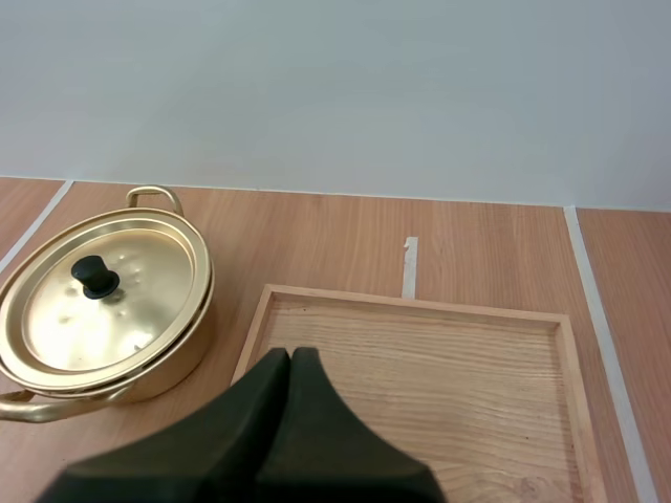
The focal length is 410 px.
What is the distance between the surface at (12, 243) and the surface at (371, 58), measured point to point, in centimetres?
Roughly 45.5 centimetres in a straight line.
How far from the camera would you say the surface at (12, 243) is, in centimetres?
47.0 centimetres from the camera.
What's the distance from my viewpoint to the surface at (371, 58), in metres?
Estimated at 0.347 metres.
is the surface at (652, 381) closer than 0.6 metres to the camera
Yes.
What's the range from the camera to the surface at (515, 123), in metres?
Its depth is about 0.372 metres.
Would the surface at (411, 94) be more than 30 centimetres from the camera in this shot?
Yes.
